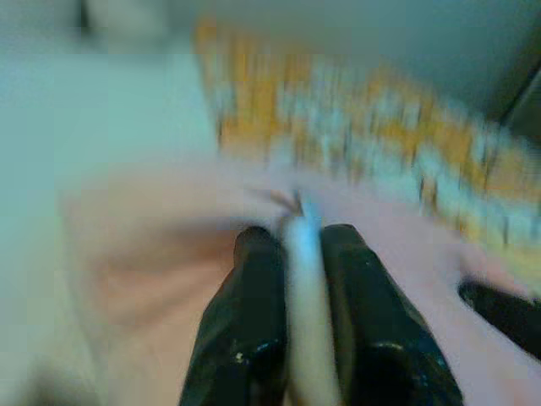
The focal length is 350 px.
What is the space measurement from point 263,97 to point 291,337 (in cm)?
71.6

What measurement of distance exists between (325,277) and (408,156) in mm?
624

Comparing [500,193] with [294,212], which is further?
[500,193]

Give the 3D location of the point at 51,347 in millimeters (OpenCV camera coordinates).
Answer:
(-176, 113, 272)

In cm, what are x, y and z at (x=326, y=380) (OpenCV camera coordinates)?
(1.0, 3.3, 6.5)

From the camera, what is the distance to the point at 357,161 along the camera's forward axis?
0.588m

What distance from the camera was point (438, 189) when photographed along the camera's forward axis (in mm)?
564

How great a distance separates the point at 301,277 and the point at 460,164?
686mm

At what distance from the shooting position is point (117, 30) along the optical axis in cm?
83.1

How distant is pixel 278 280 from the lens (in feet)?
0.233

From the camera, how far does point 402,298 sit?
0.065 metres

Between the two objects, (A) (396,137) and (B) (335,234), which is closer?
(B) (335,234)

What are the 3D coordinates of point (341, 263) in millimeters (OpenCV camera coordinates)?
(15, 13, 75)

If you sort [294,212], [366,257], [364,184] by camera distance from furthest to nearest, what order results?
[364,184]
[294,212]
[366,257]

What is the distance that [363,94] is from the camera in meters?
0.889

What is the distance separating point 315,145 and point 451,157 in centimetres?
28.8

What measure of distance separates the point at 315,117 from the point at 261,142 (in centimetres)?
18.6

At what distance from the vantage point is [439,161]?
2.137 feet

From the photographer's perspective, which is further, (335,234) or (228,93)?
(228,93)

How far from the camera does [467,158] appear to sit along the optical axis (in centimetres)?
69.4

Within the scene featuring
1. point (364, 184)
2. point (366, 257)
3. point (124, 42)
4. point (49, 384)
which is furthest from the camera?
point (124, 42)

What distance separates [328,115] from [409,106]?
0.929 ft

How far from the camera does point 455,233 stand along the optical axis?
0.472 metres
